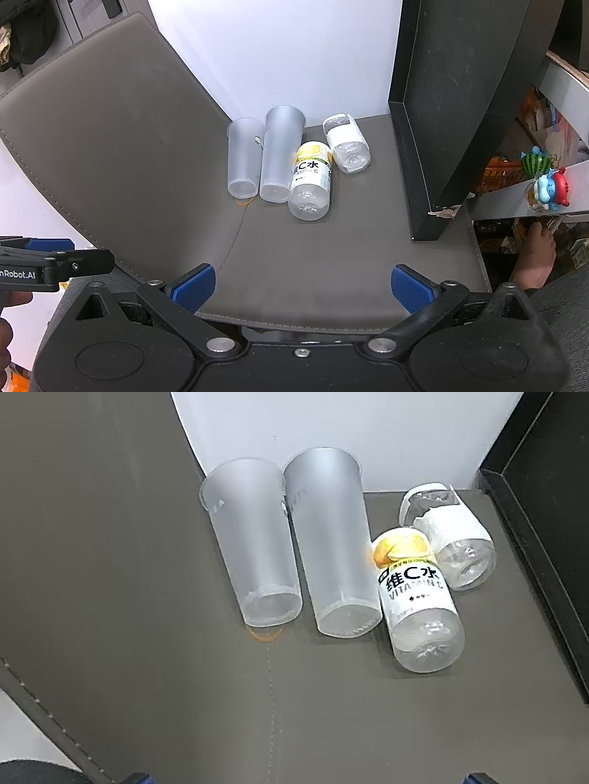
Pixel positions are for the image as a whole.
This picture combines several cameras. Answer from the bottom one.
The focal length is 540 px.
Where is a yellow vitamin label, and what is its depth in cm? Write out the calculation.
Location: (417, 600)
Edges: (378, 581), (438, 566)
Size in the image = √((438 − 378)² + (581 − 566)²) = 62 px
Physical size ≈ 5.2 cm
Depth = focal length × physical size ÷ size in the image = 540 × 5.2 ÷ 62 = 45.3 cm
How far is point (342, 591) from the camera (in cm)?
43.0
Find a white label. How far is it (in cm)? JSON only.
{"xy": [452, 535], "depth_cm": 46.8}
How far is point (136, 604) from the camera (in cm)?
28.8
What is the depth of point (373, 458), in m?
0.59
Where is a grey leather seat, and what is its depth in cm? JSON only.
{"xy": [388, 749], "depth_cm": 39.4}
